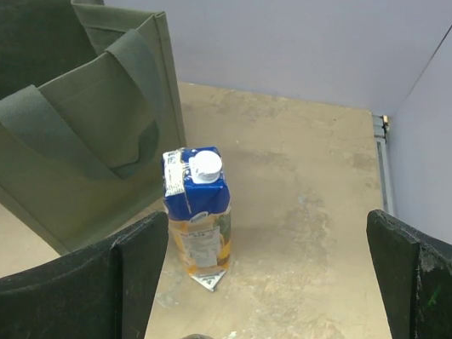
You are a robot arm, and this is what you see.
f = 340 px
Tell me how far the end effector's fingertips are from the carton located at (197,219). -> That's about 0.235m.
